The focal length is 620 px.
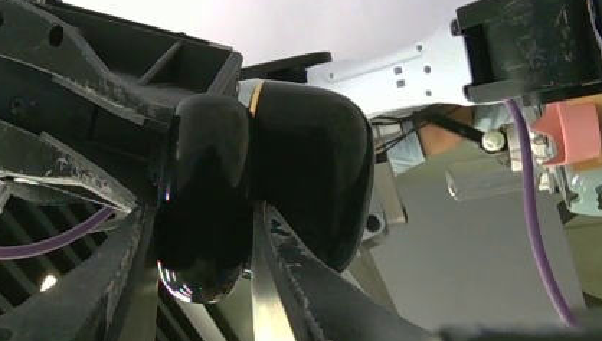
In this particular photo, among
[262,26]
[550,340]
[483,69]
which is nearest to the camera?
[550,340]

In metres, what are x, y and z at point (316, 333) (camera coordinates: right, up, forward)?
(0.001, -0.019, 0.075)

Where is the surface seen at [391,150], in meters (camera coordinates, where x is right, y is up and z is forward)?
(0.129, 0.031, 0.956)

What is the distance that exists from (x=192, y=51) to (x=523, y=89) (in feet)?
0.87

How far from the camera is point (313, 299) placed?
89 mm

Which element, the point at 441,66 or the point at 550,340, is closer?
the point at 550,340

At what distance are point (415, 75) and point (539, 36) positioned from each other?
9.2 centimetres

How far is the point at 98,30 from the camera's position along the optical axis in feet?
0.72

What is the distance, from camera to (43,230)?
275.5cm

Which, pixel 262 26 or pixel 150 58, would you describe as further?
pixel 262 26

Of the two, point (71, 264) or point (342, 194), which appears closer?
point (342, 194)

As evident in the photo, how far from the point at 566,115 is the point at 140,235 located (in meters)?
0.80

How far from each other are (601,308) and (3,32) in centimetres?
249.8

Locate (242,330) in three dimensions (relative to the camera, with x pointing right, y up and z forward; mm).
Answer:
(-396, -1050, 4149)

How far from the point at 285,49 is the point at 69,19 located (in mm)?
611

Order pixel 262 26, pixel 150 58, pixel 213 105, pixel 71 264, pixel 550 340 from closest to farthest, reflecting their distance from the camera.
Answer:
pixel 550 340 → pixel 213 105 → pixel 150 58 → pixel 262 26 → pixel 71 264

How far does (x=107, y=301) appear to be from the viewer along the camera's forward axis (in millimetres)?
84

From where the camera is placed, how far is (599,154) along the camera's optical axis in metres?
0.86

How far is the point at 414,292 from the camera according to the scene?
8.080ft

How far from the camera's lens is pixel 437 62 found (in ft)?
1.49

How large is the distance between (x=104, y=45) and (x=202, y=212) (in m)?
0.12

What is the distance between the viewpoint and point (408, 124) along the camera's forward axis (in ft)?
2.88

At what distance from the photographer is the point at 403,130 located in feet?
2.89
